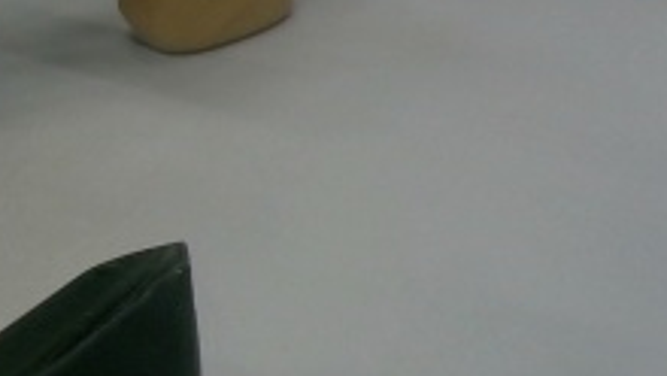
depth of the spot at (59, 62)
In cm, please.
35.2 centimetres
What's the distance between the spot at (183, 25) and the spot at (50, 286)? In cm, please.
15.3 centimetres
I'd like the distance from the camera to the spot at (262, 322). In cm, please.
19.7 centimetres
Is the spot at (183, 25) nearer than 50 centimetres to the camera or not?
yep
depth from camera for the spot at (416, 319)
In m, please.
0.189 metres
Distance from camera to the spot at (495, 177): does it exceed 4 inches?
yep
